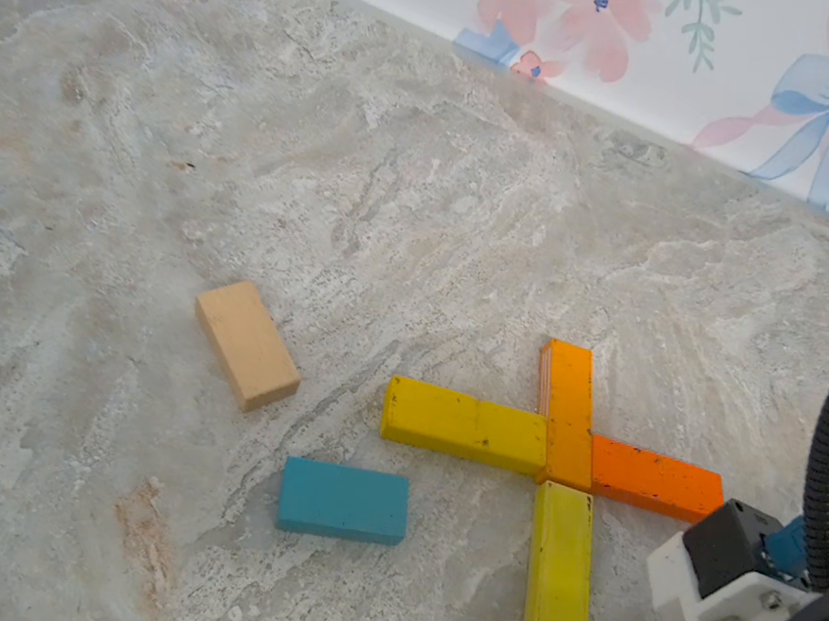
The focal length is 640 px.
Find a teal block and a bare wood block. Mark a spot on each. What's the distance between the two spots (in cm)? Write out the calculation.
Teal block: at (341, 501), depth ≈ 29.2 cm
Bare wood block: at (234, 319), depth ≈ 31.3 cm
Difference across the image ≈ 9.8 cm
Depth difference = 31.3 - 29.2 = 2.1 cm
Total distance = √(difference across the image² + depth difference²) = √(9.8² + 2.1²) = 10.0 cm
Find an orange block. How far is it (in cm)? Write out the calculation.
Location: (563, 359)
Edge pixels: (563, 484), (568, 343)
Span in the image = √((568 - 563)² + (484 - 343)²) = 141 px
Real span ≈ 8.3 cm
Distance = focal length × real span / span in the image = 640 × 8.3 / 141 = 37.7 cm
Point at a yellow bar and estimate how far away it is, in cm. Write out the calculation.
Location: (436, 417)
Edge pixels: (385, 405), (545, 446)
Span in the image = √((545 - 385)² + (446 - 405)²) = 165 px
Real span ≈ 9.0 cm
Distance = focal length × real span / span in the image = 640 × 9.0 / 165 = 34.9 cm
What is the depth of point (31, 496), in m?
0.262
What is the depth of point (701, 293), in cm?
47.1
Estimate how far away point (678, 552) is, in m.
0.243
